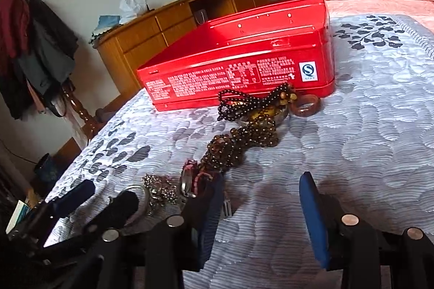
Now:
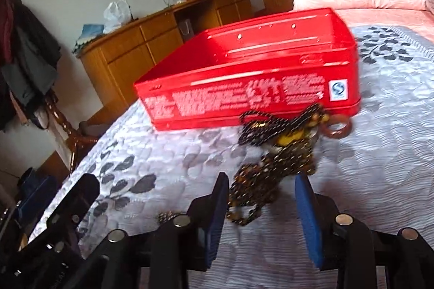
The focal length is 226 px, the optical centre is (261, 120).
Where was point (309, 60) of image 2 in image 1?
[279, 44]
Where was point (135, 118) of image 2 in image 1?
[141, 101]
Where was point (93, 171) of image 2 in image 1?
[101, 147]
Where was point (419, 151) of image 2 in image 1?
[383, 131]
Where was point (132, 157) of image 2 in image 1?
[134, 133]
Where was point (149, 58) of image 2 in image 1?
[165, 47]
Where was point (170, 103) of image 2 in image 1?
[167, 86]
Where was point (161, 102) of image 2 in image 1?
[159, 85]
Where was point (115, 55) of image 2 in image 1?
[131, 44]
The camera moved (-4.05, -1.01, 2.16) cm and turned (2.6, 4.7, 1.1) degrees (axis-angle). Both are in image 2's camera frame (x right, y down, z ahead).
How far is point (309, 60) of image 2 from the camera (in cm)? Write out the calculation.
In image 1: (279, 44)
Lens distortion: small
Without the rotation = (279, 44) rotated by (-2.6, -4.7, -1.1) degrees = (259, 55)
Disparity in x = 259 − 309 = -50 px
Pixels from centre = 259 − 261 = -2 px
Depth = (focal length × move right − pixels from centre × move ahead) / disparity = (226 × (-4.05) − (-2) × 2.16) / (-50) = (-915.3 − (-4.32)) / (-50) = -910.98 / (-50) = 18.2 cm
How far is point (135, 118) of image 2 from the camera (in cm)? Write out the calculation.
In image 1: (141, 101)
Lens distortion: too large to triangulate
Estimated depth ≈ 31.3 cm
